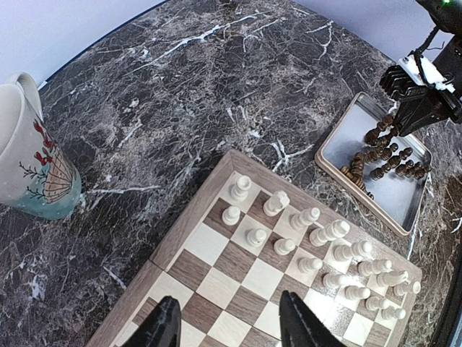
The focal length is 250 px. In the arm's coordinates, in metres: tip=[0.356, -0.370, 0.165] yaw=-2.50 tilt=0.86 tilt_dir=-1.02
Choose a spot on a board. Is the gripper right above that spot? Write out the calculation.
Board: at (227, 283)
Going straight down, the gripper lands at: (215, 294)
Offset right in the image ~ 0.009 m
Offset up in the image ~ 0.009 m
Image right, in the arm's axes = (cos(yaw), sin(yaw)) = (cos(-2.50), sin(-2.50)) = (-0.801, -0.598)
Image up, in the arm's axes = (-sin(yaw), cos(yaw)) = (0.598, -0.801)
Move = offset right * image right + offset up * image up = 0.009 * (-0.801, -0.598) + 0.009 * (0.598, -0.801) = (-0.002, -0.013) m
Goal = tip + move = (0.356, -0.370) + (-0.002, -0.013) = (0.354, -0.383) m
Distance to move = sqrt((-0.002)**2 + (-0.013)**2) = 0.013 m
Lined up (within 0.02 m)? 0.013 < 0.02, so yes
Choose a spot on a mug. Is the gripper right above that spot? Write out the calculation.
Mug: at (40, 183)
Going straight down, the gripper lands at: (215, 294)
Offset right in the image ~ -0.155 m
Offset up in the image ~ 0.077 m
Image right, in the arm's axes = (cos(yaw), sin(yaw)) = (cos(-2.50), sin(-2.50)) = (-0.801, -0.598)
Image up, in the arm's axes = (-sin(yaw), cos(yaw)) = (0.598, -0.801)
Move = offset right * image right + offset up * image up = -0.155 * (-0.801, -0.598) + 0.077 * (0.598, -0.801) = (0.170, 0.031) m
Goal = tip + move = (0.356, -0.370) + (0.170, 0.031) = (0.526, -0.339) m
Distance to move = sqrt(0.170**2 + 0.031**2) = 0.173 m
Lined up (within 0.02 m)? 0.173 >= 0.02, so no
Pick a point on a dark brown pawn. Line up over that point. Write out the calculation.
Dark brown pawn: at (388, 151)
Going straight down, the gripper lands at: (215, 294)
Offset right in the image ~ 0.245 m
Offset up in the image ~ 0.164 m
Image right, in the arm's axes = (cos(yaw), sin(yaw)) = (cos(-2.50), sin(-2.50)) = (-0.801, -0.598)
Image up, in the arm's axes = (-sin(yaw), cos(yaw)) = (0.598, -0.801)
Move = offset right * image right + offset up * image up = 0.245 * (-0.801, -0.598) + 0.164 * (0.598, -0.801) = (-0.098, -0.278) m
Goal = tip + move = (0.356, -0.370) + (-0.098, -0.278) = (0.258, -0.648) m
Distance to move = sqrt((-0.098)**2 + (-0.278)**2) = 0.295 m
Already lined up (within 0.02 m)? 0.295 >= 0.02, so no
